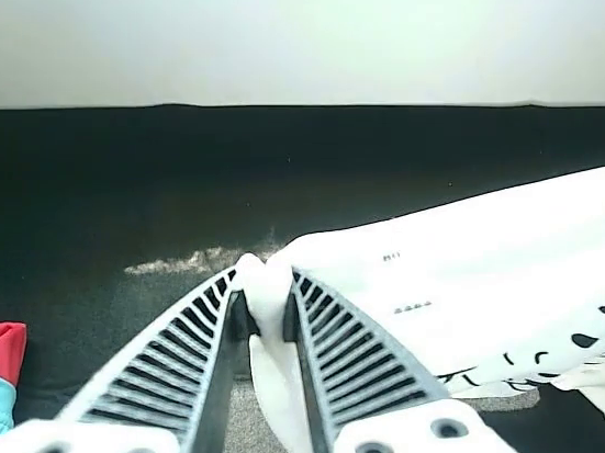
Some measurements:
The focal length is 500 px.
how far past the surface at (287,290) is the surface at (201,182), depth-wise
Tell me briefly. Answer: The surface at (201,182) sits 422 mm further back.
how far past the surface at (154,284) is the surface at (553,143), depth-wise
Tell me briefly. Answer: The surface at (553,143) sits 114 mm further back.
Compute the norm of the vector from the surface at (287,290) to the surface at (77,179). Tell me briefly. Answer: The distance is about 493 mm.
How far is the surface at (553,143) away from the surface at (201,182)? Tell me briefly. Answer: Estimated: 417 mm.
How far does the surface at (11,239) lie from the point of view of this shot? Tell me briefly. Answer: The depth is 504 mm.
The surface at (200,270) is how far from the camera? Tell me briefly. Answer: Approximately 486 mm.
